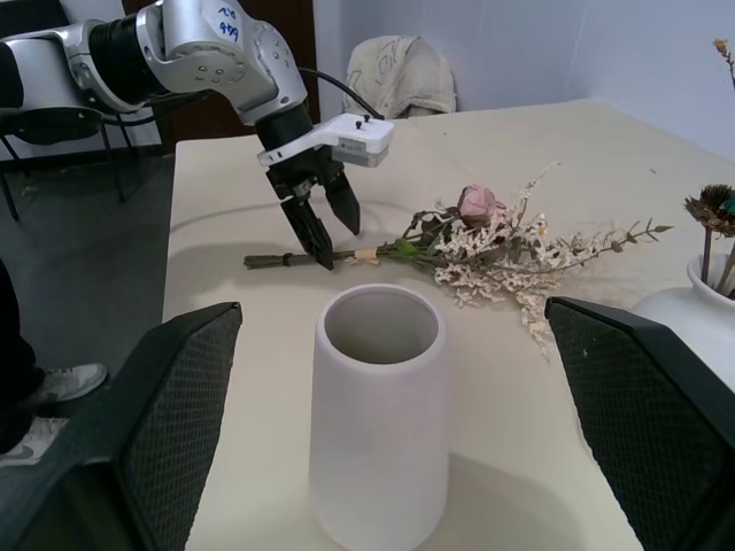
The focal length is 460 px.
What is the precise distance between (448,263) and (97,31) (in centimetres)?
32.7

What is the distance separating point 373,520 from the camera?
0.222 m

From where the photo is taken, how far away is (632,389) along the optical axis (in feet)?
0.236

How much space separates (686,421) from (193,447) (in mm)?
74

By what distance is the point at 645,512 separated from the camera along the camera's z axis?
0.069m

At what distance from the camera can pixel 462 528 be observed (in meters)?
0.253

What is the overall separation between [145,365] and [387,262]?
0.392m

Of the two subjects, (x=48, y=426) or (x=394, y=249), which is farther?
(x=48, y=426)

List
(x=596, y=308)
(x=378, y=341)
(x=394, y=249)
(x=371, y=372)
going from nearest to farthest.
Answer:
1. (x=596, y=308)
2. (x=371, y=372)
3. (x=378, y=341)
4. (x=394, y=249)

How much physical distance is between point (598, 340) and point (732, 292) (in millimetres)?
220

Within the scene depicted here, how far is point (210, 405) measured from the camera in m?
0.082

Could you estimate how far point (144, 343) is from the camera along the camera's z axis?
0.244 feet

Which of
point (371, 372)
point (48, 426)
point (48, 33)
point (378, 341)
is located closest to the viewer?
point (371, 372)

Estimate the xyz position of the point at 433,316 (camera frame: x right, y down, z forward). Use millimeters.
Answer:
(32, 20, 201)

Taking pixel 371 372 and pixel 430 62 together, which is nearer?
pixel 371 372

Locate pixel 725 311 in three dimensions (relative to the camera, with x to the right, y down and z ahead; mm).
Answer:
(178, 20, 218)

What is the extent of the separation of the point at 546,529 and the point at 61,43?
17.84 inches

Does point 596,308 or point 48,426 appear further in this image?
point 48,426

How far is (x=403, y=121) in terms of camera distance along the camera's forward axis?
2.581 ft

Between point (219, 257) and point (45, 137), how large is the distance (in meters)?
0.177

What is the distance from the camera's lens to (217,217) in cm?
52.5

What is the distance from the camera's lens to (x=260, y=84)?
1.142 feet

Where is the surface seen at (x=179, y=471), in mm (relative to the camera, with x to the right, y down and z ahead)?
(-28, 30, 68)
